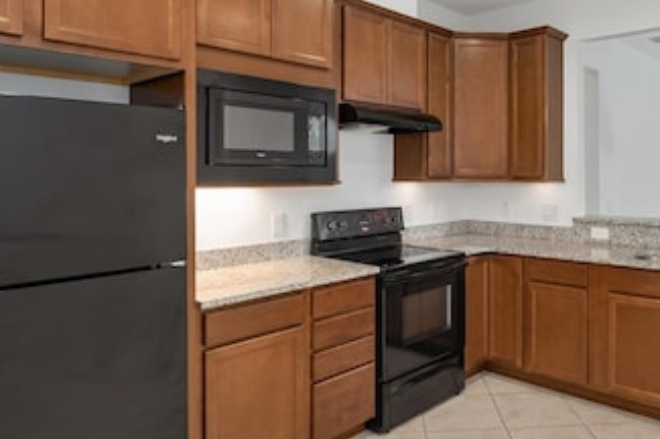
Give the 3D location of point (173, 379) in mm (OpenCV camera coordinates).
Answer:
(-528, 567, 2207)

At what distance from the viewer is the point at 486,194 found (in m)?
4.38

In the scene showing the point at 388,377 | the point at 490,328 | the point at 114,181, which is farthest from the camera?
the point at 490,328

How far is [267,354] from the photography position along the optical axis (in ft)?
8.61

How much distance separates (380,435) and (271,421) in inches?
29.9

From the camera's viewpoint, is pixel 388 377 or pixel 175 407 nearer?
pixel 175 407

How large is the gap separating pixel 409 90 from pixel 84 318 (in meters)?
2.36

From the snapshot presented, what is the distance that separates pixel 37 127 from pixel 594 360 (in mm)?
3060

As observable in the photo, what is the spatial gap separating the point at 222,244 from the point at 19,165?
1365 mm

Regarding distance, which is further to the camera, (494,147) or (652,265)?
(494,147)

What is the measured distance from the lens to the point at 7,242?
184 centimetres

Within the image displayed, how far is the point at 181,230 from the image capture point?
2203mm

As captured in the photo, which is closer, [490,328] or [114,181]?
[114,181]

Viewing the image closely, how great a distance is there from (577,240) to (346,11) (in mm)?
2285

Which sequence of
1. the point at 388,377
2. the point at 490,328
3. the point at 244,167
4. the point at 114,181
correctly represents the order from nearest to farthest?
the point at 114,181
the point at 244,167
the point at 388,377
the point at 490,328

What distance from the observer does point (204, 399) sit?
2449mm

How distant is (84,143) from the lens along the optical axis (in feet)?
6.40

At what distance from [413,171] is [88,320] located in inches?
94.2

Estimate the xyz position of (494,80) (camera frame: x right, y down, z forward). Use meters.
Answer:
(1.23, -1.03, 3.86)

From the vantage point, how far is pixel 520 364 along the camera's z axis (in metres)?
3.65

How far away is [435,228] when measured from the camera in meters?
4.35

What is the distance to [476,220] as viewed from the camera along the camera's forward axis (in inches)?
176

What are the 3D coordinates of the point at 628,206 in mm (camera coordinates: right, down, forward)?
(3236, -135, 5454)
